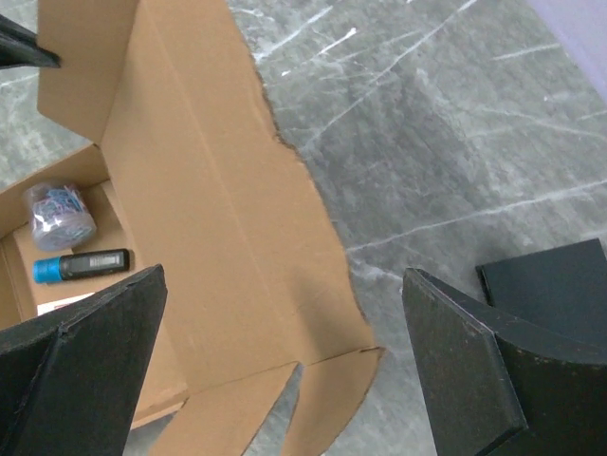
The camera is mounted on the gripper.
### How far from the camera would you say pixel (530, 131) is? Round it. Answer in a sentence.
The estimated depth of pixel (530, 131) from the camera is 40 centimeters.

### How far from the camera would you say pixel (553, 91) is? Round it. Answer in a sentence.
The estimated depth of pixel (553, 91) from the camera is 40 centimeters.

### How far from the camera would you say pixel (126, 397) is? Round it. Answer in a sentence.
The estimated depth of pixel (126, 397) from the camera is 12 centimeters.

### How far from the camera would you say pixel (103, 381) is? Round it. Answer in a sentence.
The estimated depth of pixel (103, 381) from the camera is 10 centimeters.

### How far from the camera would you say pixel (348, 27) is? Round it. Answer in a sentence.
The estimated depth of pixel (348, 27) from the camera is 44 centimeters.

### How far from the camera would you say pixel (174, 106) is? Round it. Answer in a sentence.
The estimated depth of pixel (174, 106) from the camera is 26 centimeters.

